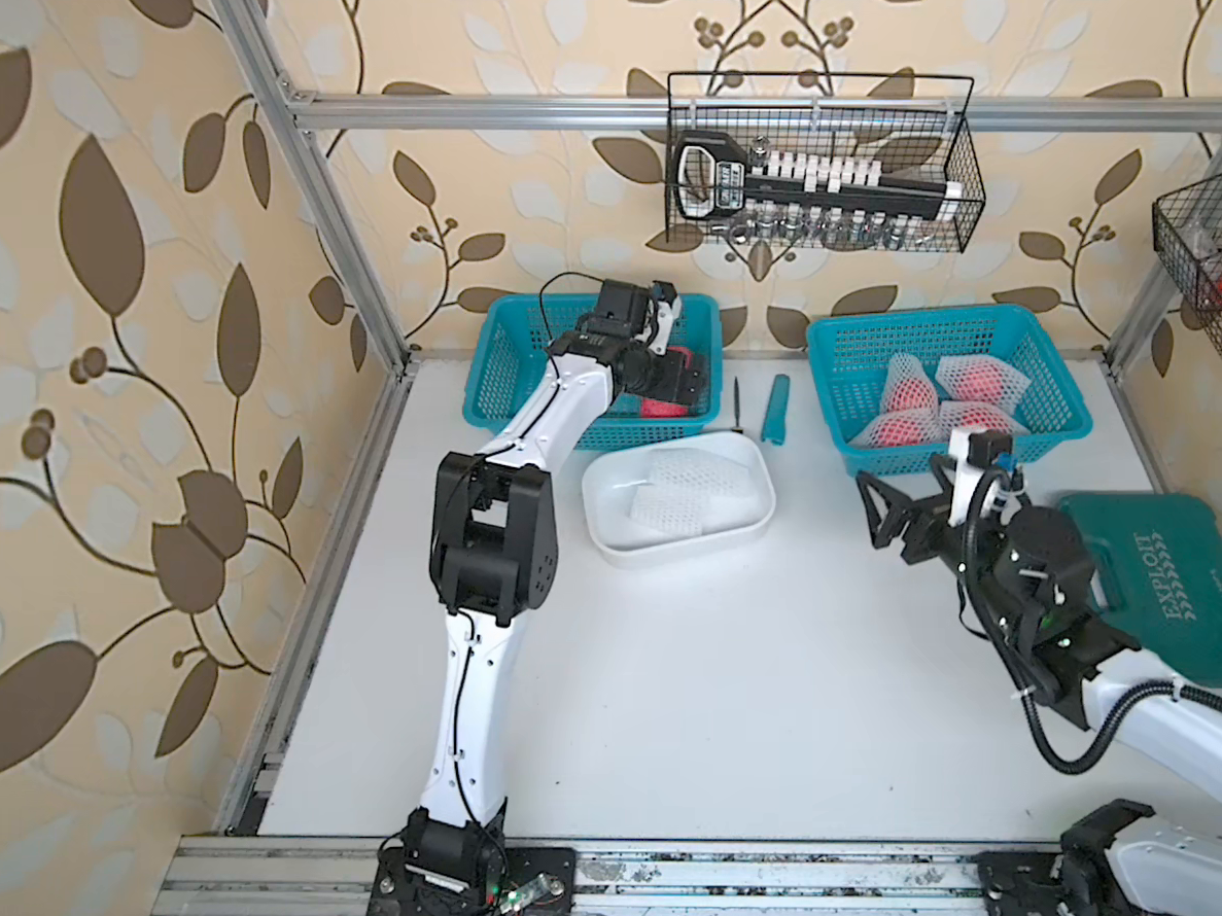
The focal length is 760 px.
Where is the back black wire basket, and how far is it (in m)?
(756, 157), 0.819 m
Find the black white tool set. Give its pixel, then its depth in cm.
(714, 176), 85.1 cm
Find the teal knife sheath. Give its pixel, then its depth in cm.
(772, 429), 114.0 cm
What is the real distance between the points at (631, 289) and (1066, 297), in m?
0.73
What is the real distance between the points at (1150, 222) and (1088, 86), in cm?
18.9
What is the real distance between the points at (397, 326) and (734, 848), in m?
0.93
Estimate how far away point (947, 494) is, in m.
0.73
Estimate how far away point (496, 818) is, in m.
0.68
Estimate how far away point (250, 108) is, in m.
0.91
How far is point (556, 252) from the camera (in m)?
1.11
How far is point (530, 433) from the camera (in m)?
0.66
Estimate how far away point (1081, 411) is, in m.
1.02
